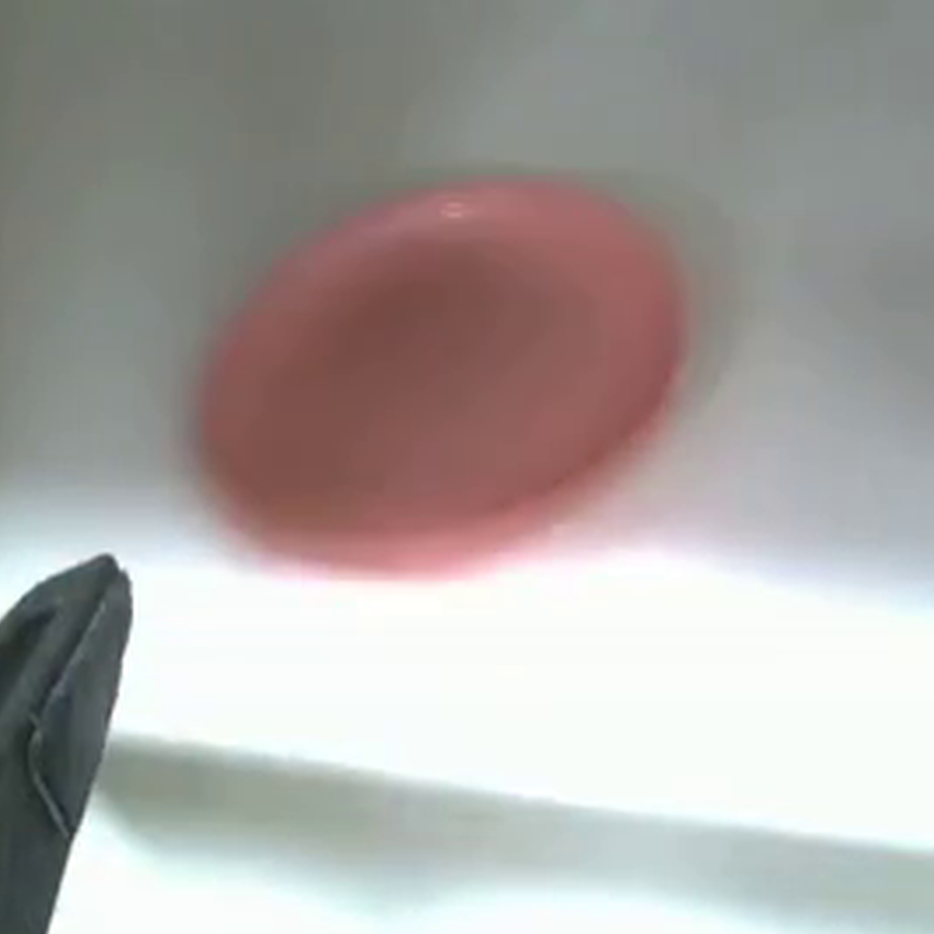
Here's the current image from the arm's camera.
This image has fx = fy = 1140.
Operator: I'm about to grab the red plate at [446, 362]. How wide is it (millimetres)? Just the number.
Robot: 168
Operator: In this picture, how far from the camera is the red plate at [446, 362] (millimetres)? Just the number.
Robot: 383
